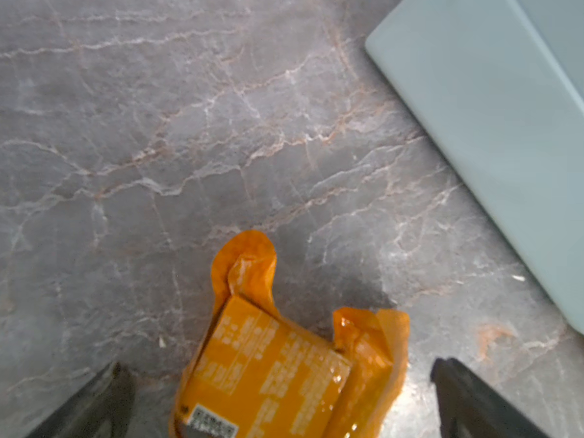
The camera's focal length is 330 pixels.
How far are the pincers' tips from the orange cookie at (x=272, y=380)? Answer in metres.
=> Something like 0.006 m.
